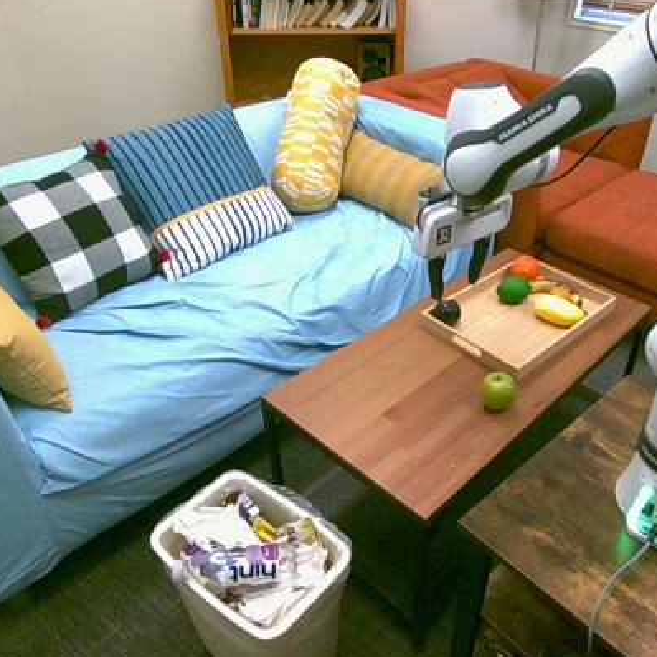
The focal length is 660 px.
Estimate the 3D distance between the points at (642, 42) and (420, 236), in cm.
41.7
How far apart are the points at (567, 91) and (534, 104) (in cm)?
4.4
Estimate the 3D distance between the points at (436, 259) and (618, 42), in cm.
42.9
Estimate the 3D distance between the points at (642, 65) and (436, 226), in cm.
38.0
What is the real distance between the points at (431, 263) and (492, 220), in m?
0.128
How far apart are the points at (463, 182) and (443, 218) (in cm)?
14.2
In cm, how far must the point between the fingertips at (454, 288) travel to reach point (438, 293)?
4.9
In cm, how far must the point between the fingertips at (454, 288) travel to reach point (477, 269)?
5.2
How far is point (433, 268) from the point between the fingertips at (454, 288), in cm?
8.1
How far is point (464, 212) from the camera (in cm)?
103.0
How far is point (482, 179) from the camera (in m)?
0.853
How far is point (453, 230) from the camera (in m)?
1.038
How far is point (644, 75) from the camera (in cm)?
71.9
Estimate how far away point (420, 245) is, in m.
1.020
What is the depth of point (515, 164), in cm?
82.3
